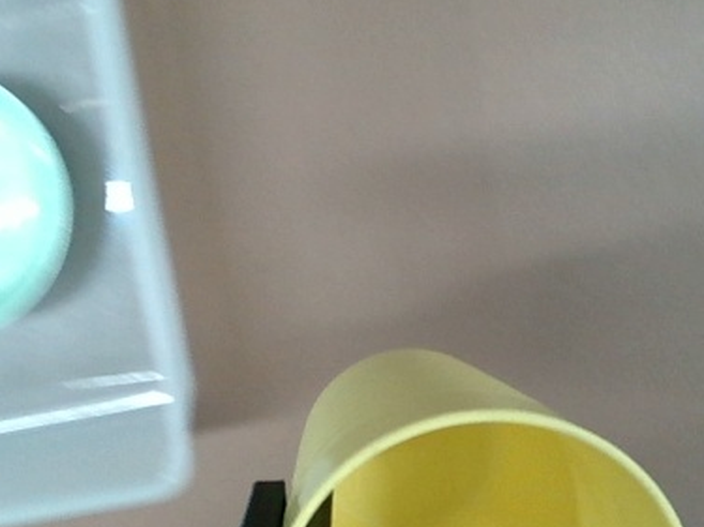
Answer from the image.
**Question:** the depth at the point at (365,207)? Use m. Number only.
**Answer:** 0.368

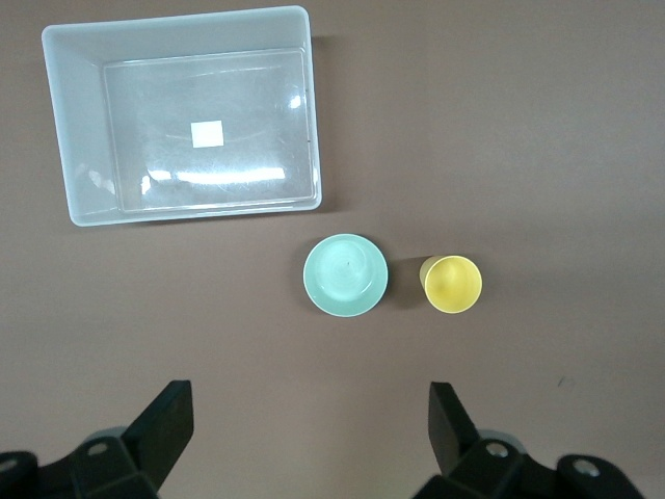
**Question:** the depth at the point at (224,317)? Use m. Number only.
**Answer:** 0.620

